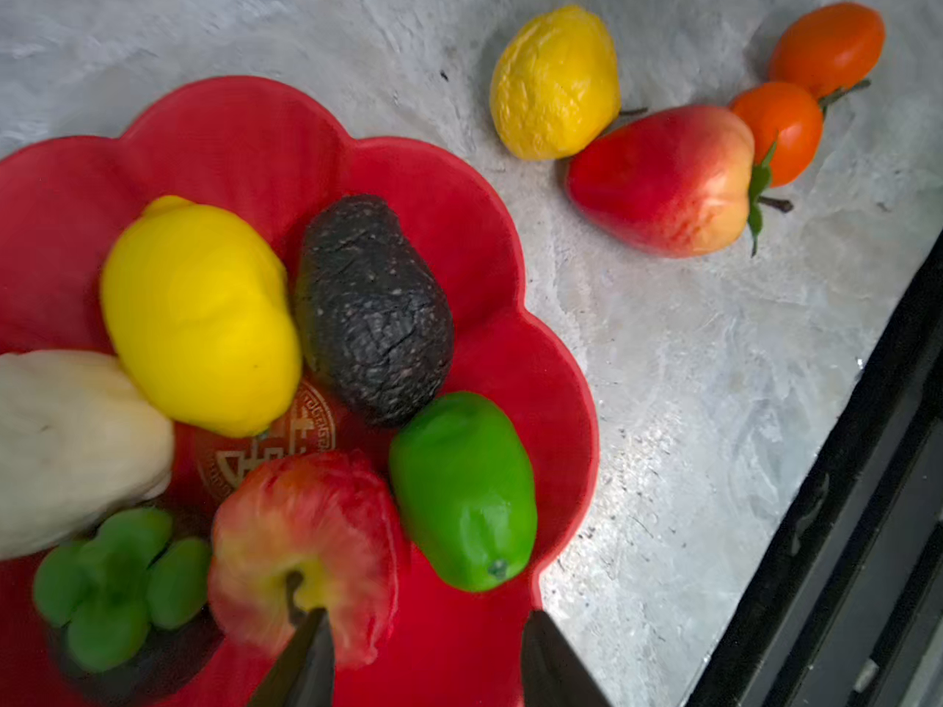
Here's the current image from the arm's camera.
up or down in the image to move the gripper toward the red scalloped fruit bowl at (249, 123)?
up

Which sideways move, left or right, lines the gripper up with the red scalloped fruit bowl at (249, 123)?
left

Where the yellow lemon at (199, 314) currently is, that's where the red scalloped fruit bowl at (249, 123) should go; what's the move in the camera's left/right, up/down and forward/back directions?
left 0.6 centimeters, down 7.2 centimeters, back 3.0 centimeters

